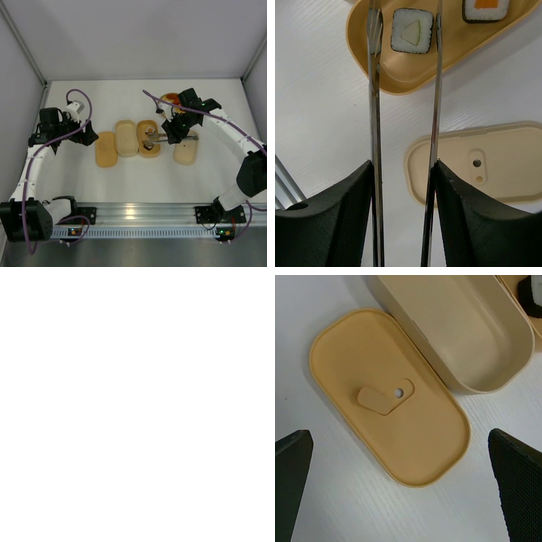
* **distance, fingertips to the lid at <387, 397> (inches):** 6.1
